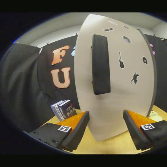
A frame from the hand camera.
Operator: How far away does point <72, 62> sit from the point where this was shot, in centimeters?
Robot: 95.9 cm
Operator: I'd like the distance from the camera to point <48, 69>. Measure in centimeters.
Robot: 110.4 cm
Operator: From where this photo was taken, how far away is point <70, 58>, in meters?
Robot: 0.962 m
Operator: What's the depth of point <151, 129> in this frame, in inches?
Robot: 1.8 in
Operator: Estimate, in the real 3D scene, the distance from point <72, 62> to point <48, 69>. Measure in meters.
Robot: 0.451 m
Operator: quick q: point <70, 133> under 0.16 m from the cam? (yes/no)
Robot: yes
